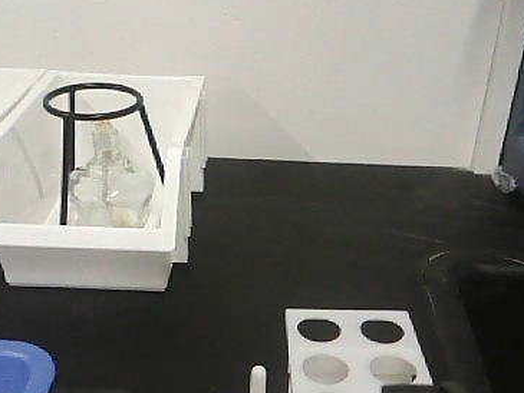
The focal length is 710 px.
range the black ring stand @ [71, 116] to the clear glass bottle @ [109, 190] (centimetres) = 8
